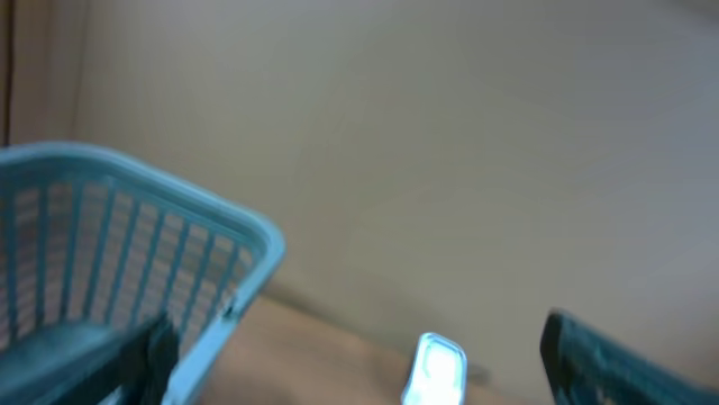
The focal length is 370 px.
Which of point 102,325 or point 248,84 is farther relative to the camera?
point 248,84

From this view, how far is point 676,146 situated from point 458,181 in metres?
0.343

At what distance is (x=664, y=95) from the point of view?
0.551 meters

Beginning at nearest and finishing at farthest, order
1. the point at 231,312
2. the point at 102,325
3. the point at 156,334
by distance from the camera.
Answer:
the point at 156,334
the point at 231,312
the point at 102,325

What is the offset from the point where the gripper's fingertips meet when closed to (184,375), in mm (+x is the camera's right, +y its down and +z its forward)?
(-115, 80, 144)

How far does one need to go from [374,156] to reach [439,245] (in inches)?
8.21

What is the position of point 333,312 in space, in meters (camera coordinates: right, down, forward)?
(-0.056, 0.227, 0.762)

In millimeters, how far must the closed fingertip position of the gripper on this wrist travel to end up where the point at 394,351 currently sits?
717

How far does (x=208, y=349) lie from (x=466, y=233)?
0.513 m

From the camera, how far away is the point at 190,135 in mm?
668

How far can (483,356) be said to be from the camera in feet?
2.484

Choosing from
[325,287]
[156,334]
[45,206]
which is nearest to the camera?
[156,334]

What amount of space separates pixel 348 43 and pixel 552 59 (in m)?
0.316

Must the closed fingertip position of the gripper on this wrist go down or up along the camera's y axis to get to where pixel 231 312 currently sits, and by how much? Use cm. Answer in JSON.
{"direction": "down", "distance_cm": 5.6}

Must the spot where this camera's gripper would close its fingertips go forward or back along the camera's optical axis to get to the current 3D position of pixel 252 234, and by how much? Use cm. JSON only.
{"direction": "forward", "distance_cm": 34.4}

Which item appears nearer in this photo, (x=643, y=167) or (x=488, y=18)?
(x=488, y=18)

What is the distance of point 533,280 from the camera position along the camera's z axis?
689 millimetres

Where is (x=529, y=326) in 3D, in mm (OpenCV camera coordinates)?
(339, 246, 723)

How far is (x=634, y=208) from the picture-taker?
0.619 meters

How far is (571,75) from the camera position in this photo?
559 mm

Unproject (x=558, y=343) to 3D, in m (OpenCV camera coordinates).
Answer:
(0.047, 0.033, 0.086)

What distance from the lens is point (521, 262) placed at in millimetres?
679

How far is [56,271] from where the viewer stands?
462 mm

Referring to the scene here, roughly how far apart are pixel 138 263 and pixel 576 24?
70.5 cm

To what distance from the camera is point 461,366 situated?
66.8 cm

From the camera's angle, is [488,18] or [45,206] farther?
[488,18]

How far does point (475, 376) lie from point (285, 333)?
41.5 centimetres
